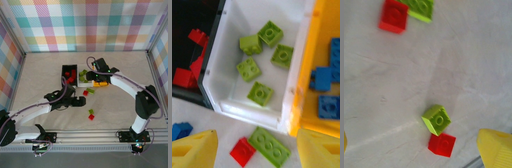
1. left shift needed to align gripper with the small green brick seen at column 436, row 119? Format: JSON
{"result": false}
